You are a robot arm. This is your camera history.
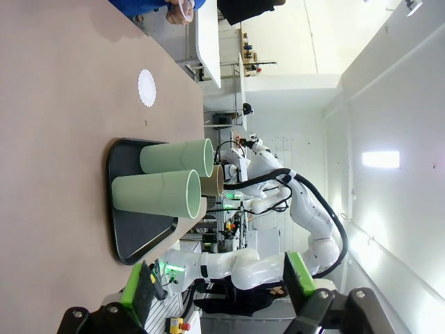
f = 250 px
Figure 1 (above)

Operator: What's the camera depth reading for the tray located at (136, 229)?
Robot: 53 cm
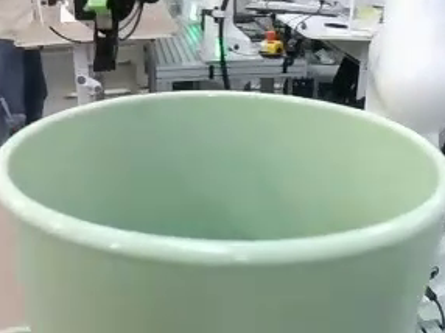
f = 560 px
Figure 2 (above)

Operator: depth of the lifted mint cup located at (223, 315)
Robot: 7 cm
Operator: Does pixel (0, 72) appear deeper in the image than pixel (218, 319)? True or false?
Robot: true
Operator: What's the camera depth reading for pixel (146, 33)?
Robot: 206 cm
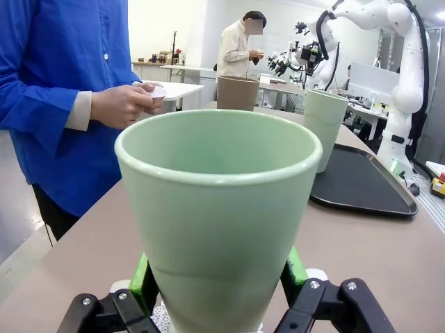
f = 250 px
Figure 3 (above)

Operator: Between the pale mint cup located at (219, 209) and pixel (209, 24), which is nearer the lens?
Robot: the pale mint cup located at (219, 209)
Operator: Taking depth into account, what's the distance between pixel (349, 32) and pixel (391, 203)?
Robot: 549 cm
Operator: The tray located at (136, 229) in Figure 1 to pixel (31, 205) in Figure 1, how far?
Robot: 29 cm
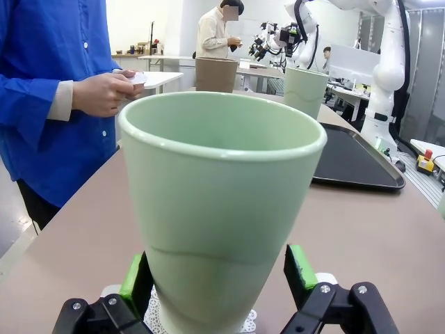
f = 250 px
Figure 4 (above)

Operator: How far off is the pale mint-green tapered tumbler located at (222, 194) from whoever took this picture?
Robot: 7 cm
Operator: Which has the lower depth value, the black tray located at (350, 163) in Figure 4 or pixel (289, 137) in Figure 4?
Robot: pixel (289, 137) in Figure 4
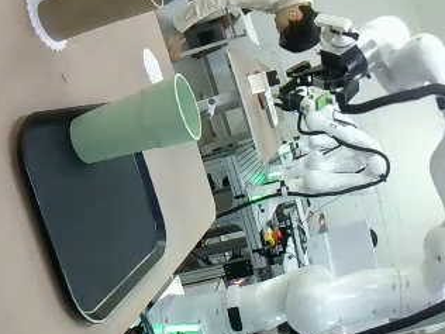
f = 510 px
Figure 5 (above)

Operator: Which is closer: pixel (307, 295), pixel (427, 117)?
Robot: pixel (307, 295)
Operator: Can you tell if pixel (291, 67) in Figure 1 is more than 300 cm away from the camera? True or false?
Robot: true
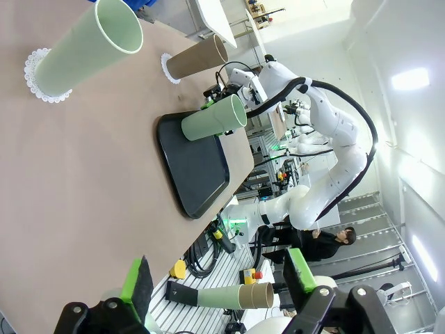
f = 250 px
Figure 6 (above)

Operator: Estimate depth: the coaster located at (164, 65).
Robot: 64 cm
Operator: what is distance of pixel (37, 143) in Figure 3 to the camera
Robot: 41 cm
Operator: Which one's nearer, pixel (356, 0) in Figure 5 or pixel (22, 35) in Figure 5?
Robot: pixel (22, 35) in Figure 5
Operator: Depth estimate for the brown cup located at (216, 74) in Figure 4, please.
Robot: 45 cm
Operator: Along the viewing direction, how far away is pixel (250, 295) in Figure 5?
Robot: 109 cm
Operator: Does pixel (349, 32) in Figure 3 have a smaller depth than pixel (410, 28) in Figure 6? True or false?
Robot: false
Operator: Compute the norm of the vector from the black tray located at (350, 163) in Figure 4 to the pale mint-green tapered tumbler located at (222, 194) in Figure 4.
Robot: 48 cm
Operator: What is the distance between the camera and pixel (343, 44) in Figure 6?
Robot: 418 cm
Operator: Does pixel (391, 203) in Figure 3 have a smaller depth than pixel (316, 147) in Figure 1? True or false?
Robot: true
